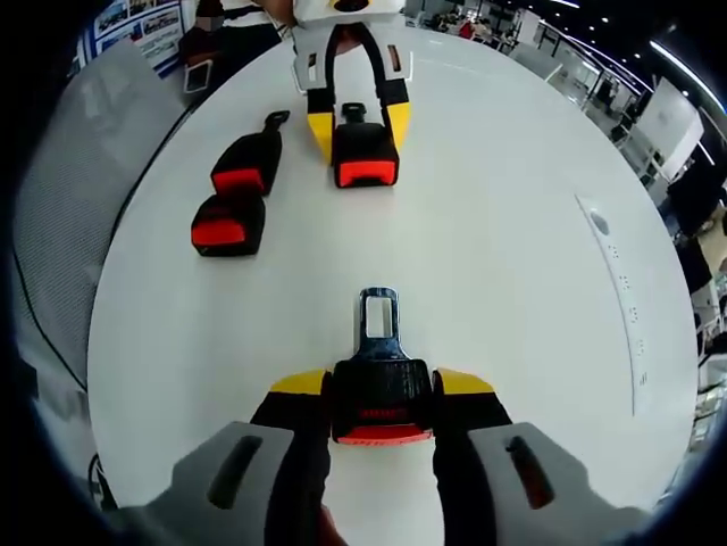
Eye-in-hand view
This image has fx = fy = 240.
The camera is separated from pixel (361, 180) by 176 mm.
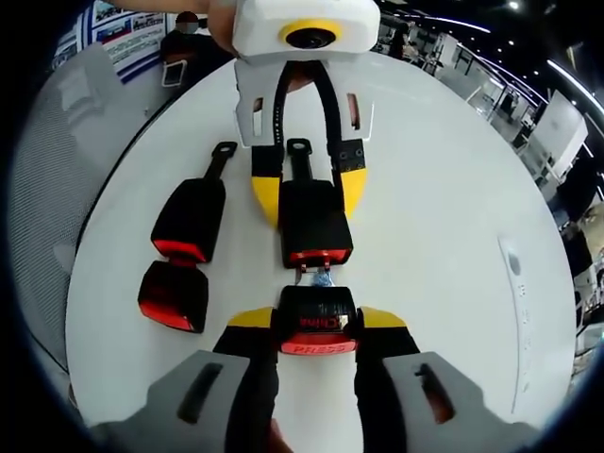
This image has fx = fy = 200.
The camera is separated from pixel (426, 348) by 125 mm.
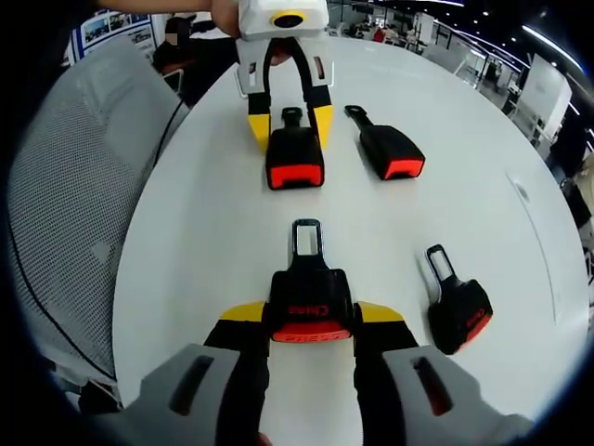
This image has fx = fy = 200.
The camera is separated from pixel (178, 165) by 203 mm.
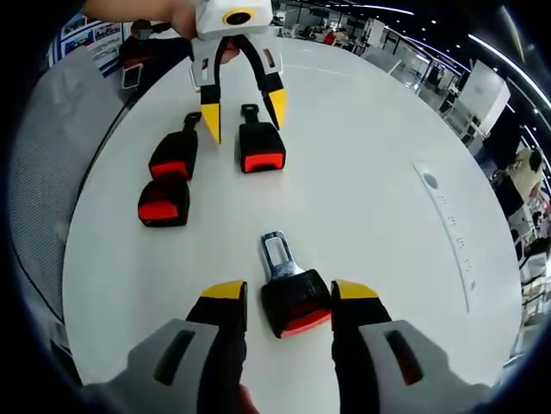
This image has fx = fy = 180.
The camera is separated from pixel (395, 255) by 180 mm.
